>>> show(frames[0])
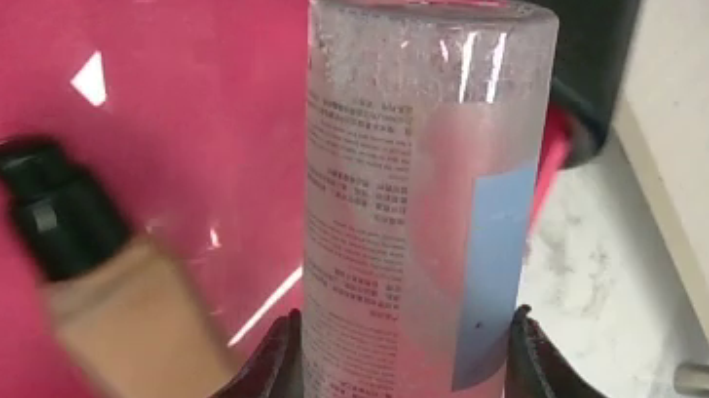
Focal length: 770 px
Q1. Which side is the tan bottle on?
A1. left

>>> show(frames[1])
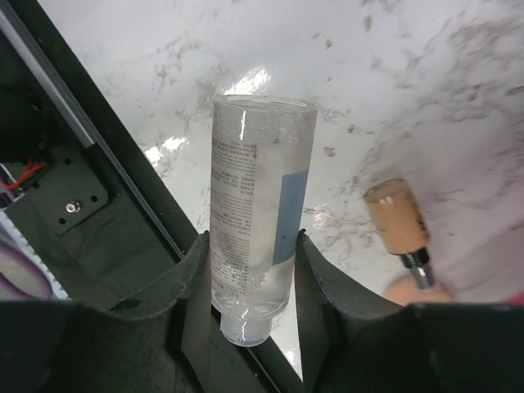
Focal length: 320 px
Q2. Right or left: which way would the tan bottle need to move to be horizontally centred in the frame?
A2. left

